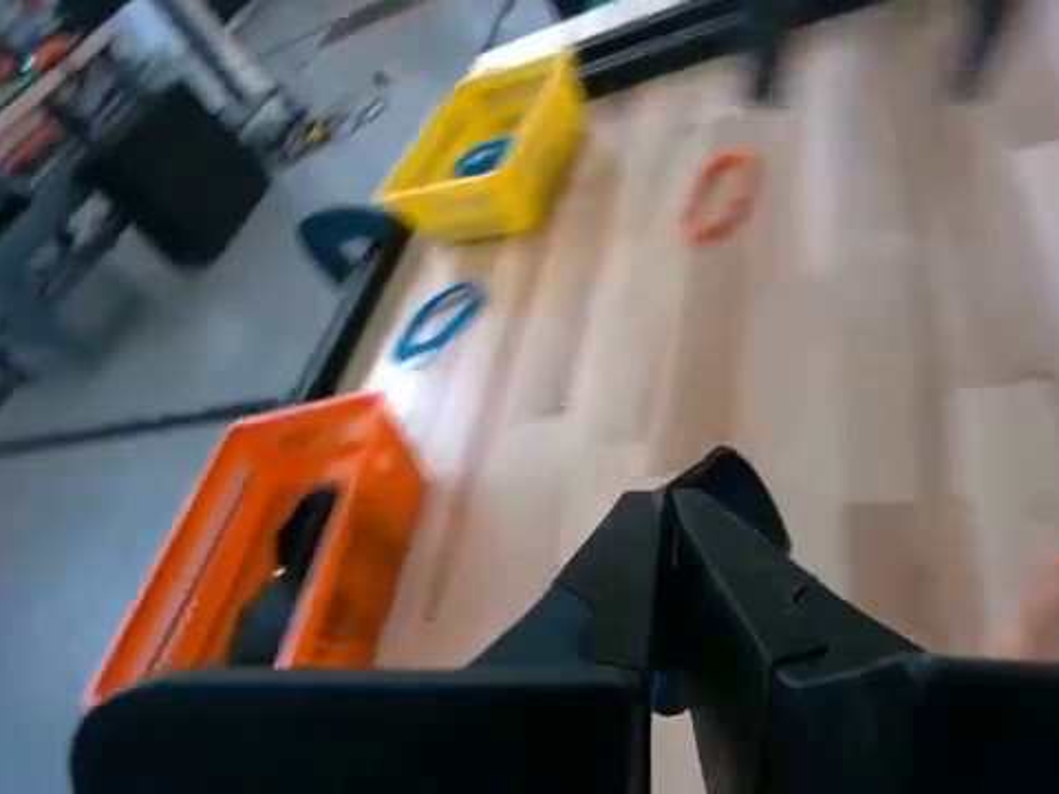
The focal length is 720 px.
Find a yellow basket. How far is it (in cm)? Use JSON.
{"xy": [495, 102], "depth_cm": 57.9}
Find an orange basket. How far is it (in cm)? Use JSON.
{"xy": [294, 451], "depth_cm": 39.3}
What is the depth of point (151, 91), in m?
3.087
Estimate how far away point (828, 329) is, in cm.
33.0
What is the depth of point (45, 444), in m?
2.813
